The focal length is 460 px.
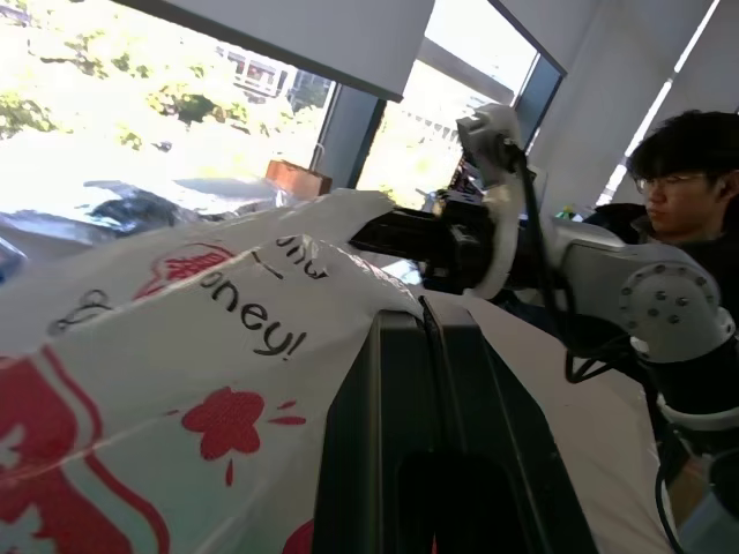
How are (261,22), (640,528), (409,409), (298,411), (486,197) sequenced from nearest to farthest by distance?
(409,409) → (298,411) → (486,197) → (640,528) → (261,22)

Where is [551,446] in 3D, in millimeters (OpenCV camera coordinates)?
(25, 23, 63)

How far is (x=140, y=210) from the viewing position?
0.568 metres

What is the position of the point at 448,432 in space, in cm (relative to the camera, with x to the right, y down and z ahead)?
(1.0, 2.1, 6.1)

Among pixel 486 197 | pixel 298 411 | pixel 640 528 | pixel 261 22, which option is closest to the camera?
pixel 298 411

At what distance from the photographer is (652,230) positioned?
957 mm

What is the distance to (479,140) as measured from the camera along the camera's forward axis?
0.807 feet

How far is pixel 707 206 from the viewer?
35.80 inches

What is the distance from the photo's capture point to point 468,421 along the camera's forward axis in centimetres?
6.2

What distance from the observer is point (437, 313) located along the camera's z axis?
84 millimetres

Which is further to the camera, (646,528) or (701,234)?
(701,234)

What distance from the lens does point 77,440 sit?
10.2 centimetres

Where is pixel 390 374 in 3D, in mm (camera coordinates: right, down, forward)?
(3, 14, 68)

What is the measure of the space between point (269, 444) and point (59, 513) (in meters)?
0.047

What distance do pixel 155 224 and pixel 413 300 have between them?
0.539 meters

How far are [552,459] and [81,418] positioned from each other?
100 millimetres

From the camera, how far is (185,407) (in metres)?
0.100

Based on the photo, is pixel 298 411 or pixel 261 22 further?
pixel 261 22

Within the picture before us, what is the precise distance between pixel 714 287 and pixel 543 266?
10.0 centimetres

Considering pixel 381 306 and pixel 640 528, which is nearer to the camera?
pixel 381 306

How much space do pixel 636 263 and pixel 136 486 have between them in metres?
0.271

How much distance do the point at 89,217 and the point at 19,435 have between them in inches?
20.01

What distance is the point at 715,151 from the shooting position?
2.903 ft
